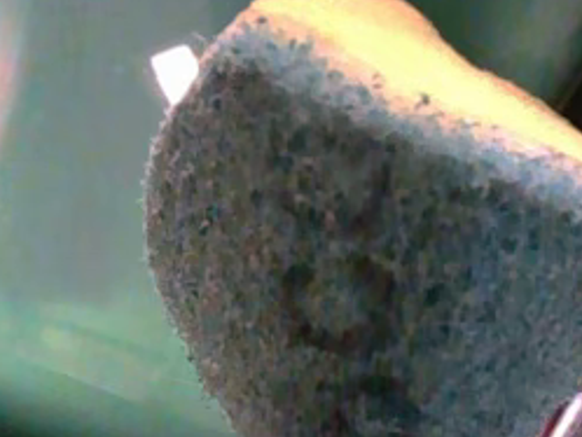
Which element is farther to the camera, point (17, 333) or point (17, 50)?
point (17, 333)

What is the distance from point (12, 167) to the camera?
13.8 centimetres

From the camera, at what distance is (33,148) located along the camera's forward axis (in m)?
0.14

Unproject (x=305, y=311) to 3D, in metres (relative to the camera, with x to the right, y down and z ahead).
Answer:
(0.001, 0.008, 0.065)

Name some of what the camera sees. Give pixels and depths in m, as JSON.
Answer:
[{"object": "sponge", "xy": [396, 293], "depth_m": 0.062}]

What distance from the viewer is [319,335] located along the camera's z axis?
0.07 meters

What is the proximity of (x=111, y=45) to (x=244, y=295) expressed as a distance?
7.2 centimetres

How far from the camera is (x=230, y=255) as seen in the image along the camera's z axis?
0.223 feet

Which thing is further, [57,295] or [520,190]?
[57,295]

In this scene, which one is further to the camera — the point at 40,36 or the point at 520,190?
the point at 40,36

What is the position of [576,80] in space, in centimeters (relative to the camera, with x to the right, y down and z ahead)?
(4.7, -2.3, 12.1)

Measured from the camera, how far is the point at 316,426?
0.07 metres

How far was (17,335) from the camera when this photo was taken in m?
0.16

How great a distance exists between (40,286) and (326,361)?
0.326 feet

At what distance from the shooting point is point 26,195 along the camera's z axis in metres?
0.14

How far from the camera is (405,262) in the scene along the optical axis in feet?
0.20
